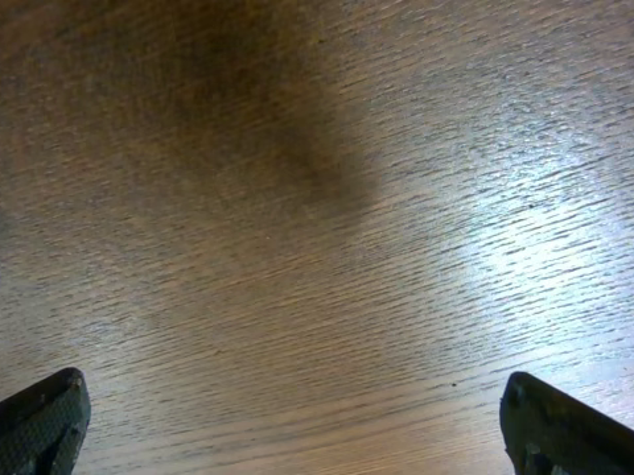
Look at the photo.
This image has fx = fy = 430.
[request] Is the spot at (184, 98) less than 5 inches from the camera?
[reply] Yep
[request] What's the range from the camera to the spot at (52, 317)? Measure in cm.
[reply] About 13 centimetres
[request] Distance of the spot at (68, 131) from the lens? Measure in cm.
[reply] About 10 centimetres
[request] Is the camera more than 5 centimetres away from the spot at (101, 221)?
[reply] Yep
